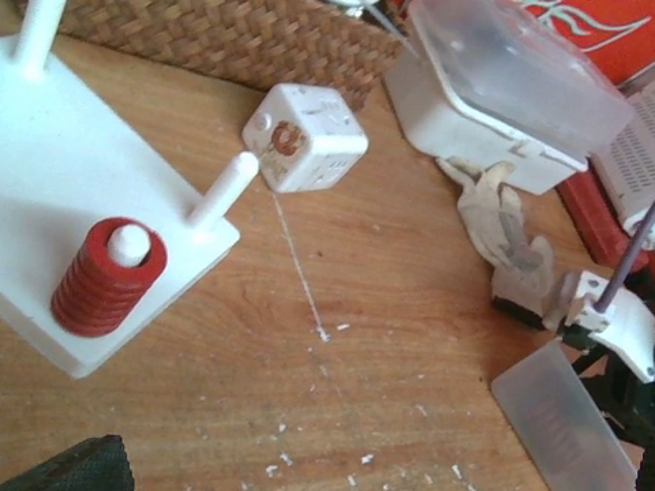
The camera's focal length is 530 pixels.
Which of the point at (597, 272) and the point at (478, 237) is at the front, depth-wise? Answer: the point at (478, 237)
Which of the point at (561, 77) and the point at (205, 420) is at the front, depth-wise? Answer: the point at (205, 420)
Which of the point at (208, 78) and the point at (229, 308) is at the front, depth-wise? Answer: the point at (229, 308)
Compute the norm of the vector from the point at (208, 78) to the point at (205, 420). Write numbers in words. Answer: twenty-six centimetres
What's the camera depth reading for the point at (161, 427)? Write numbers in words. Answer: twenty-five centimetres
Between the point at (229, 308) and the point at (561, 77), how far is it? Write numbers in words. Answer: forty centimetres
